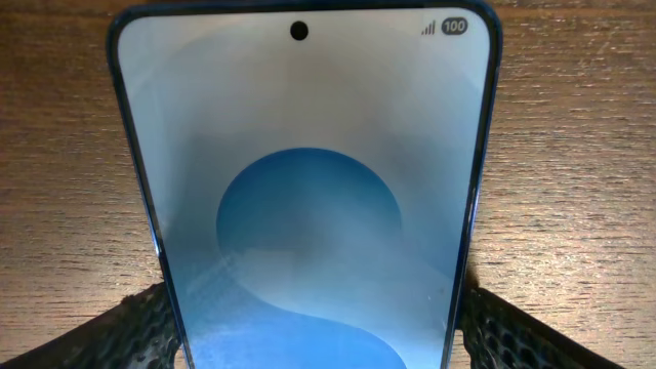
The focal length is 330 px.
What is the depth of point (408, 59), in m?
0.066
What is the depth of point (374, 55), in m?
0.066
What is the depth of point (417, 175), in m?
0.076
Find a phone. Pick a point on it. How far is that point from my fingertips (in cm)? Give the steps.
Where the fingertips would meet: at (325, 302), depth ≈ 9.5 cm
Phone: at (305, 108), depth ≈ 7.0 cm
Ahead = object depth − fingertip depth = 7.0 − 9.5 = -2.5 cm
Right of the fingertips ≈ -0.4 cm
Down from the fingertips ≈ -5.0 cm
Straight-line distance = √(ahead² + right² + down²) = √((-2.5)² + (-0.4)² + (-5.0)²) = 5.6 cm
